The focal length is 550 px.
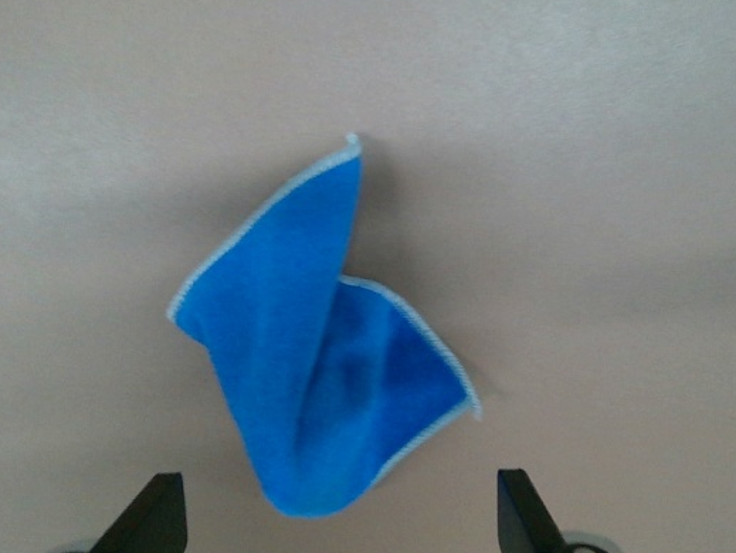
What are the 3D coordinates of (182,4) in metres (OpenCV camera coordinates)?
(-0.094, -0.138, 0.279)

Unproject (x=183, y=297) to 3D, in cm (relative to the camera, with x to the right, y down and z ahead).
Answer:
(-10.0, 1.1, 30.1)

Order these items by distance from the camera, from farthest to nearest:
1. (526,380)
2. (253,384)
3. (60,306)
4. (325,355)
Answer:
(60,306) → (526,380) → (325,355) → (253,384)

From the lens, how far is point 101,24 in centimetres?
28.7

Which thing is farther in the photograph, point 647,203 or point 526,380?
point 526,380

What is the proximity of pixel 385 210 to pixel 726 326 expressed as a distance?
0.632ft

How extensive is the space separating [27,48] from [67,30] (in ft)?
0.085

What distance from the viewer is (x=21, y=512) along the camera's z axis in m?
0.387

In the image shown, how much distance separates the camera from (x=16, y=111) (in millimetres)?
306

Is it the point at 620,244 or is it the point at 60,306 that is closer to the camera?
the point at 620,244

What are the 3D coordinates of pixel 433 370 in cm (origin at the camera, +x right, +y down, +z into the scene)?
(3.7, 5.3, 30.9)

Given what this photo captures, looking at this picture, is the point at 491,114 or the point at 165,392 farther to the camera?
the point at 165,392

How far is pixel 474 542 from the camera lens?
0.345 m

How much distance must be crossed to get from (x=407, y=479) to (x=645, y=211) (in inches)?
8.16

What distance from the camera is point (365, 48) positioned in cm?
27.3

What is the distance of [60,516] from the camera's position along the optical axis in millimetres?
384

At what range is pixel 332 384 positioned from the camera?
0.277 m

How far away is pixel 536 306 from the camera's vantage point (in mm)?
297

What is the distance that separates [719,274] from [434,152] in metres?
0.161

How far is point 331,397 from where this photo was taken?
10.90 inches

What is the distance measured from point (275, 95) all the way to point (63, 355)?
0.212m

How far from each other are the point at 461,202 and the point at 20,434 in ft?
1.073

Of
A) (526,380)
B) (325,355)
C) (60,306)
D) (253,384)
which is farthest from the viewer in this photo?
(60,306)
